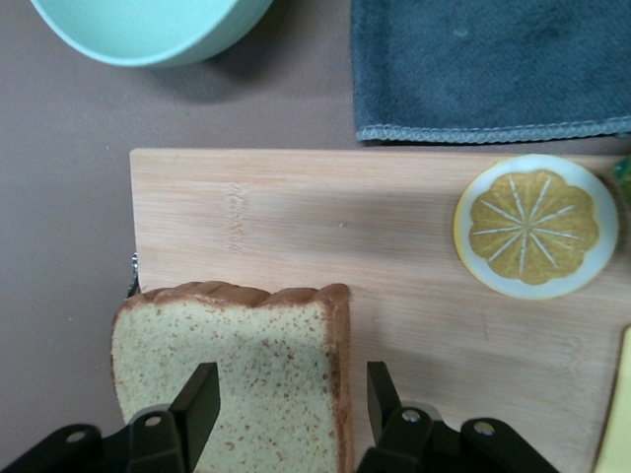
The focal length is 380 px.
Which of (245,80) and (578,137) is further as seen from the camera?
(245,80)

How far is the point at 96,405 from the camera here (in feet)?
0.91

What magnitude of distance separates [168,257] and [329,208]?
102 millimetres

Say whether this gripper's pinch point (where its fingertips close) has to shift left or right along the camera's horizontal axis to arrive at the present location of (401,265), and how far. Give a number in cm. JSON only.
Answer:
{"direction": "right", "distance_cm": 4.9}

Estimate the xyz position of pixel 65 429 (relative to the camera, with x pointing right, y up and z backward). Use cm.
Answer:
(-6.9, -5.3, -10.4)

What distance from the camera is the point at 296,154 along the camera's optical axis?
0.18 metres

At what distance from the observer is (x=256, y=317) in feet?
0.61

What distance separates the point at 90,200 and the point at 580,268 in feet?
0.89

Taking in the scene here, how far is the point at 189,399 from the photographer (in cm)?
12.5

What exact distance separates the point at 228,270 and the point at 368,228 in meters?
0.08

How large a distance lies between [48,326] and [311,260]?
22.3 cm

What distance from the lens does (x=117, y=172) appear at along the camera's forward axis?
0.769ft

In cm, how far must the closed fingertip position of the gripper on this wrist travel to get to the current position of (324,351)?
2.0

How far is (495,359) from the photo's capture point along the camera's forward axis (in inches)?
6.59

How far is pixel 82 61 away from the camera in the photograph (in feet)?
0.75

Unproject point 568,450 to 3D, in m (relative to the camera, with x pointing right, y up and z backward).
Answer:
(0.108, -0.092, -0.163)

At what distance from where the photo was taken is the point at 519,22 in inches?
5.87

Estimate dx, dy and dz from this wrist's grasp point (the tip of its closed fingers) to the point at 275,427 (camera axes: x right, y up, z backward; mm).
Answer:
(-11, -37, -30)

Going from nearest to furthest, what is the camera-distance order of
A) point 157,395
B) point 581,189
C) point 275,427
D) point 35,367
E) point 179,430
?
point 179,430 < point 581,189 < point 275,427 < point 157,395 < point 35,367

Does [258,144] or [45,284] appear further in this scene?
[45,284]

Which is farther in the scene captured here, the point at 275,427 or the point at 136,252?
the point at 136,252

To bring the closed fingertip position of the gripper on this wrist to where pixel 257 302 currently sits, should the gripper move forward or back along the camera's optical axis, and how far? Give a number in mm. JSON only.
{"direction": "forward", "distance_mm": 26}

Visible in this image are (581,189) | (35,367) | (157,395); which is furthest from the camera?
(35,367)

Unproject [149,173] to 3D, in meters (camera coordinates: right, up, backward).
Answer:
(-0.094, 0.036, -0.211)

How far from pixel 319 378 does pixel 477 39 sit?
0.536ft

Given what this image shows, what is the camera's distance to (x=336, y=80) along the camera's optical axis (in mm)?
181

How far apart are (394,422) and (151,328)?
0.495ft
